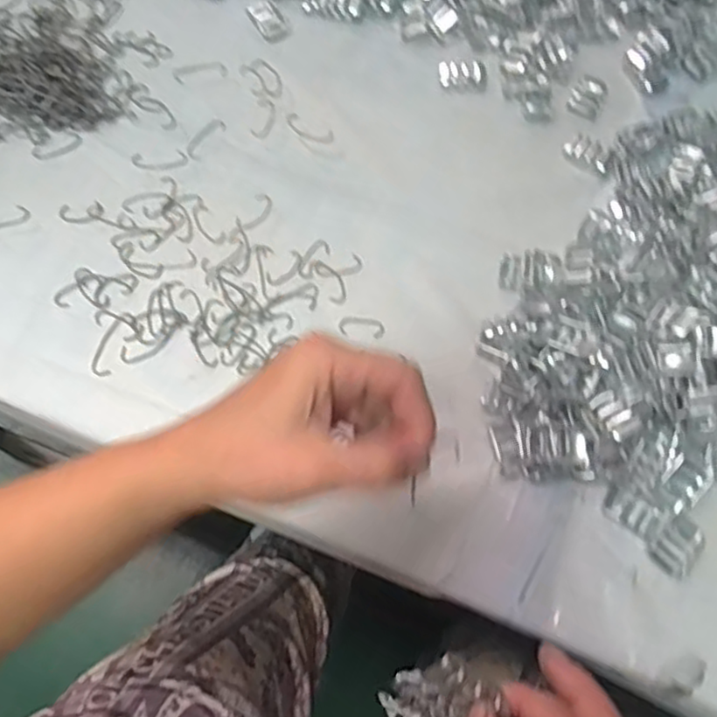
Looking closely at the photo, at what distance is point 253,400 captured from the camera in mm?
281

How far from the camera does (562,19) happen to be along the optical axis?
60.0 centimetres

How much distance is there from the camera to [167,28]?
0.583m

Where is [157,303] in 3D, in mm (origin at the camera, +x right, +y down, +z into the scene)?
(-143, -39, 484)

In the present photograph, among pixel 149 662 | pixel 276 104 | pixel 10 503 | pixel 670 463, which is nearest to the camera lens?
pixel 10 503

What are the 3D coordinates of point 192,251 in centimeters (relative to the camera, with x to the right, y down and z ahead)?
(-12.2, -7.9, 50.3)

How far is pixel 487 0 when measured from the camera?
595 mm

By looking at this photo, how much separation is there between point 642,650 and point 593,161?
1.177 ft

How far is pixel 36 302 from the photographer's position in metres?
0.483

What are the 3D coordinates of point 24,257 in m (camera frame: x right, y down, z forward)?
(-0.244, -0.074, 0.497)

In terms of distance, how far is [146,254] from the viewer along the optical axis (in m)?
0.500

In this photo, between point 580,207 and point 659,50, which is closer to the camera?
point 580,207

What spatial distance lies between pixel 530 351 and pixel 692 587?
0.178 m

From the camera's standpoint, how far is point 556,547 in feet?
1.423

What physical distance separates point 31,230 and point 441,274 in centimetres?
30.6

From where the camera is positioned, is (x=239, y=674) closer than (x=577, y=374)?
No

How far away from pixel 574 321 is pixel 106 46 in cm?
44.0

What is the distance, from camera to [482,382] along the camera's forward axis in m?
0.469

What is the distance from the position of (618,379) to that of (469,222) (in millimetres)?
165

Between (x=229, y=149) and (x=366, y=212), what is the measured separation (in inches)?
4.80

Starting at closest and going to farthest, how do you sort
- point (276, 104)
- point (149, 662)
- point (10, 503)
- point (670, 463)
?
point (10, 503) < point (670, 463) < point (149, 662) < point (276, 104)

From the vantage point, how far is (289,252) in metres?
0.508

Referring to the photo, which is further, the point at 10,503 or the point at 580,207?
the point at 580,207
